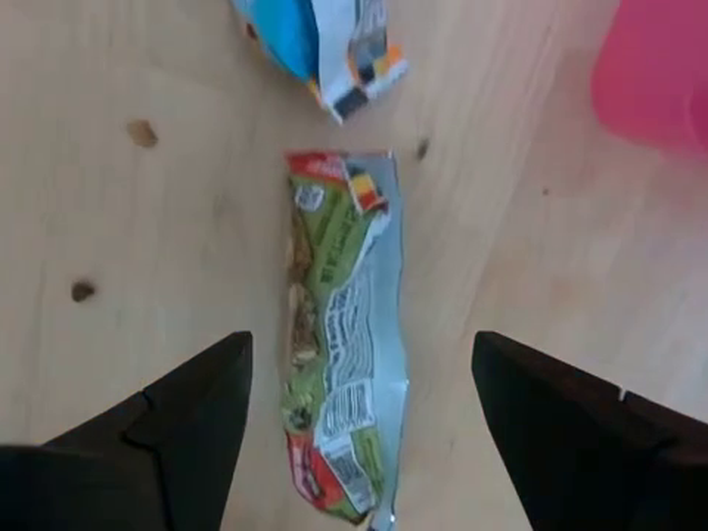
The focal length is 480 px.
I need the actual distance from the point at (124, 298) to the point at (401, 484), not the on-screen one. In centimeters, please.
12.9

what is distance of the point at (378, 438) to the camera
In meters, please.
0.156

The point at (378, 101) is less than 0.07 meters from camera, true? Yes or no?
no

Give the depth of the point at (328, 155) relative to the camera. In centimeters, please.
13.3

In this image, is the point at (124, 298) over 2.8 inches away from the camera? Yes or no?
yes

